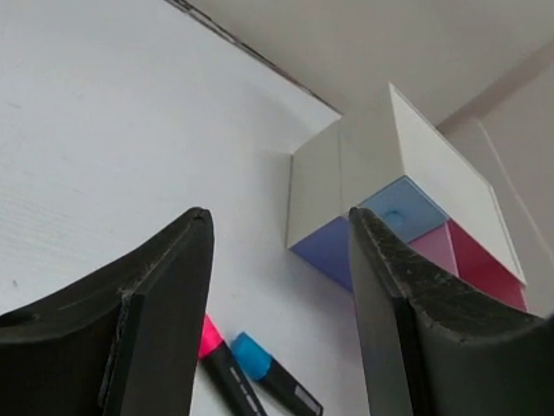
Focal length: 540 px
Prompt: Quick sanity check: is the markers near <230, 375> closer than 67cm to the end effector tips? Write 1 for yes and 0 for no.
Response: 1

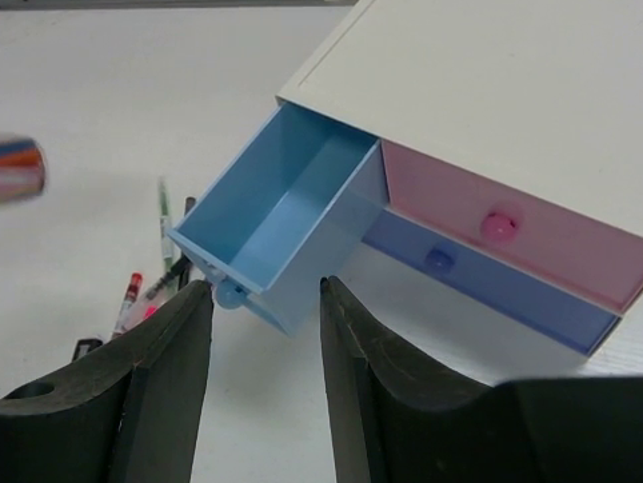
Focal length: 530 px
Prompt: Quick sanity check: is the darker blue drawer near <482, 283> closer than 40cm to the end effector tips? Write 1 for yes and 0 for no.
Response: 1

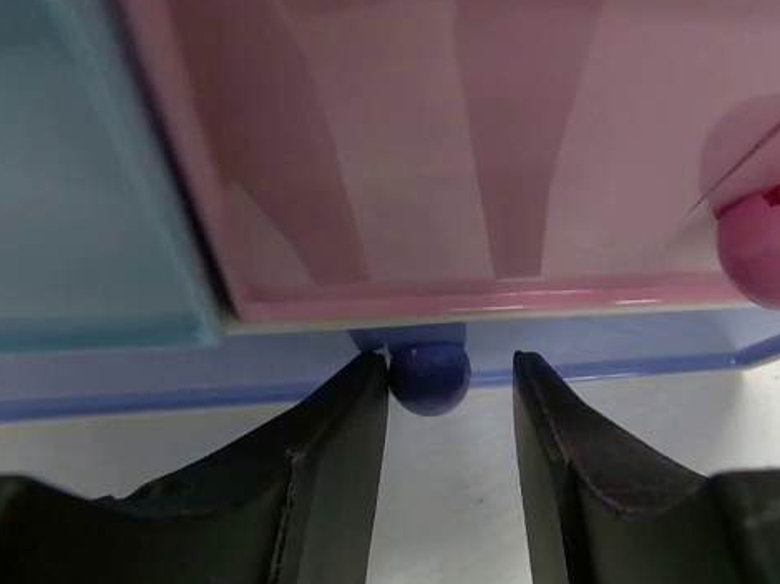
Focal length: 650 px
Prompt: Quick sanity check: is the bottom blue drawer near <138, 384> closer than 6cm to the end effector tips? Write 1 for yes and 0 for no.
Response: 0

